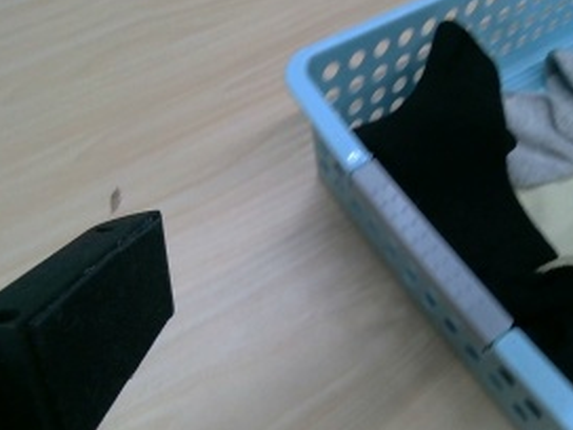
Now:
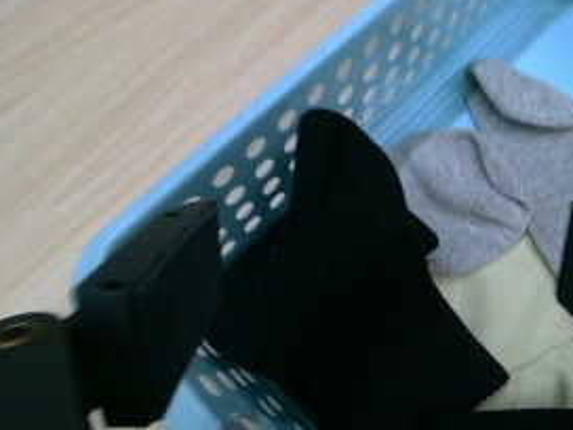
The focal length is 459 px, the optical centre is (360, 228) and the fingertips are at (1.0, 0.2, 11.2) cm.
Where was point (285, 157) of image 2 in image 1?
[417, 57]
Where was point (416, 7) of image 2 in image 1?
out of view
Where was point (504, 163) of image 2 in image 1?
[571, 118]
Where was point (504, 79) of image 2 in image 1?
out of view
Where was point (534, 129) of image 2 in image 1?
out of view
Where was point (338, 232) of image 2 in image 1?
[450, 104]
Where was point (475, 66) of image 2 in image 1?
[556, 52]
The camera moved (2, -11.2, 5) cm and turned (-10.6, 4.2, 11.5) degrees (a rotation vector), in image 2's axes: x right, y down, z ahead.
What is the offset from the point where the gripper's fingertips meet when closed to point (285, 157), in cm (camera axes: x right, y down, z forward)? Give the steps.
In image 1: (417, 57)
Lens distortion: small
Without the rotation = (417, 57) rotated by (10.6, -4.2, -11.5) degrees = (340, -52)
Shift in y = -52 - 157 = -209 px
Pixels from centre = -52 - 228 = -280 px
Depth = (focal length * move down - pixels from centre * move ahead) / shift = (459 * (-11.2) - (-280) * 5) / (-209) = (-5140.8 - (-1400)) / (-209) = -3740.8 / (-209) = 17.9 cm
Right of the camera = (x - centre x) * depth / focal length = (285 - 360) * 17.9 / 459 = -2.9 cm
Down from the camera = (y - centre y) * depth / focal length = (157 - 228) * 17.9 / 459 = -2.8 cm
From the fingertips = (right, down, depth) - fingertips = (-2.9, -2.8, 17.9) - (1.0, 0.2, 11.2) = (-3.9, -3.0, 6.7) cm
Between the fingers? no
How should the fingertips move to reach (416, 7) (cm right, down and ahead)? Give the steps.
In image 1: out of view, so can't triangulate
Depth by eye: about 18.3 cm
Right of the camera = (x - centre x) * depth / focal length = (416 - 360) * 18.3 / 459 = 2.2 cm
Down from the camera = (y - centre y) * depth / focal length = (7 - 228) * 18.3 / 459 = -8.8 cm
From the fingertips = (right, down, depth) - fingertips = (2.2, -8.8, 18.3) - (1.0, 0.2, 11.2) = (1.2, -9.0, 7.1) cm
Between the fingers? no
